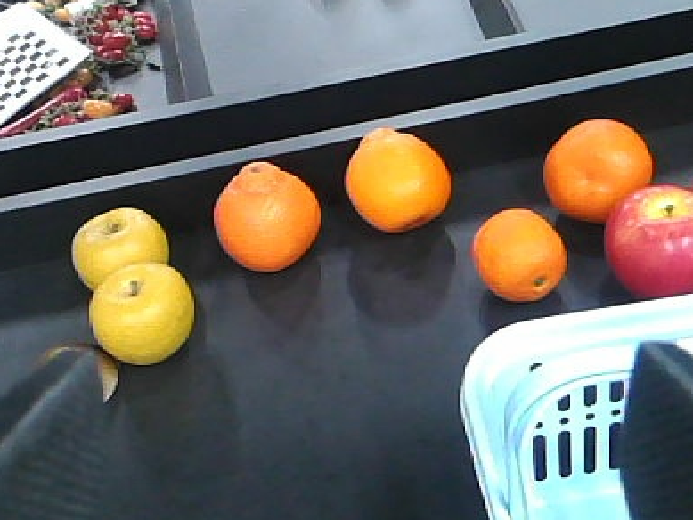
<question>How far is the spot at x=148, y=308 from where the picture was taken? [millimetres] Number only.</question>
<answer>699</answer>
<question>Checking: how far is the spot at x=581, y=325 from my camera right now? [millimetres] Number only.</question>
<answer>510</answer>
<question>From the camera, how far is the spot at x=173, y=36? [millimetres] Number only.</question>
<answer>1058</answer>
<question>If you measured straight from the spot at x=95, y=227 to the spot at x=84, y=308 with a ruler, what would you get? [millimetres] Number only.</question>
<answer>77</answer>
